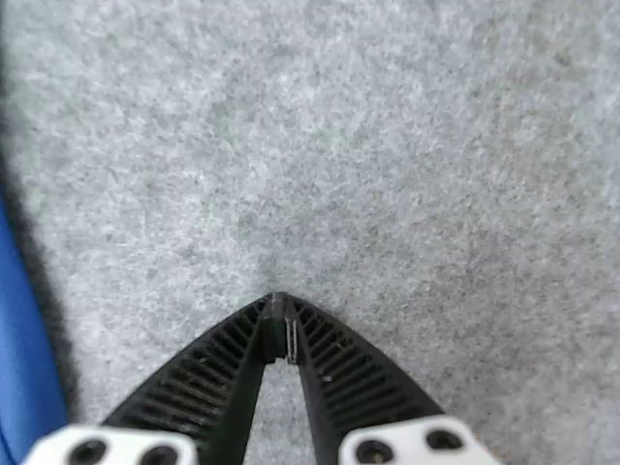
Q: Now find how far the surface at (455, 46) is from the surface at (213, 177).
A: around 0.068m
Q: The surface at (213, 177): less than 0.082m from camera? (yes/no)
A: no
Q: Quick one: depth of the surface at (99, 25)?
A: around 0.106m
Q: What's the distance from my viewpoint to the surface at (138, 193)?
A: around 0.114m
Q: How far is the surface at (280, 29) located from the surface at (99, 25)?
A: around 0.043m
Q: the depth at the surface at (270, 174)?
A: around 0.114m
Q: Work out how far the surface at (280, 29) is from the camera's viewpoint.
A: around 0.107m
